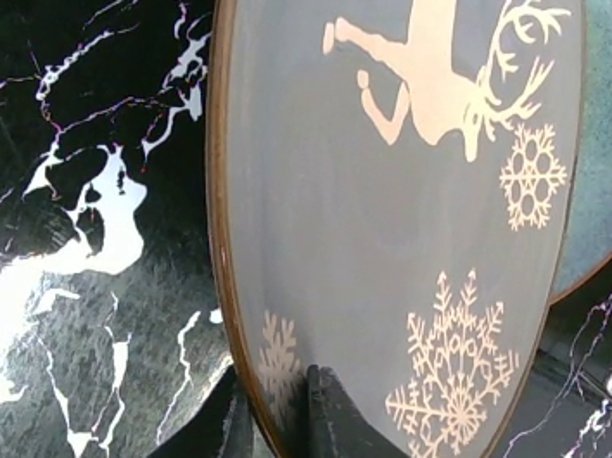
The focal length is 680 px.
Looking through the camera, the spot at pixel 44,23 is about 7.2 inches away.
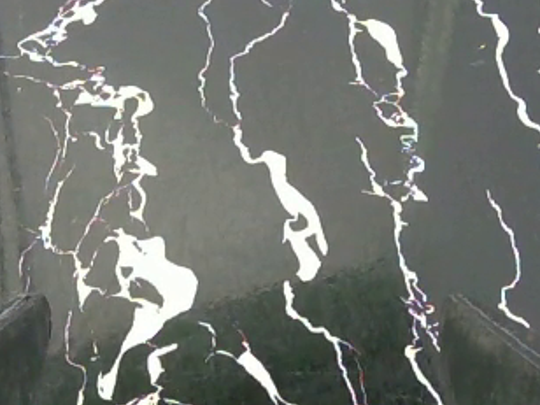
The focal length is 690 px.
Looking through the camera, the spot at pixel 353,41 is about 10.8 inches away.
